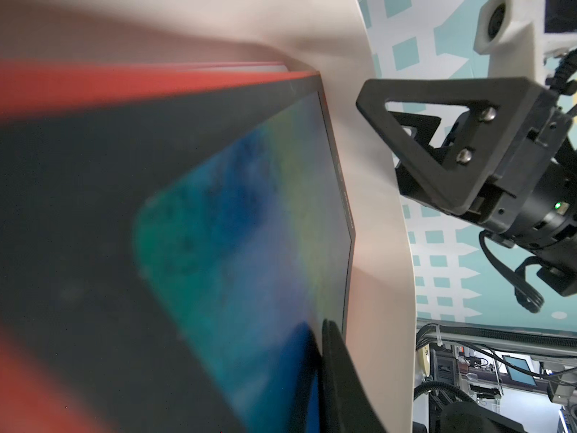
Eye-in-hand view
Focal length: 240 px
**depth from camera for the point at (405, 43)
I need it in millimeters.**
325 mm.

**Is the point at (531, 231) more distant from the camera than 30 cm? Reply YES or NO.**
NO.

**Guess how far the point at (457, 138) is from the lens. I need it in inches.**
5.0 in.

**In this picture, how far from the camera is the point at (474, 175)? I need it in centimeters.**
11.8 cm.

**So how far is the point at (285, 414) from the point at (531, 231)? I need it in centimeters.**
17.4 cm.

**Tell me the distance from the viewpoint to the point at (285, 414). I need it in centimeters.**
6.1 cm.

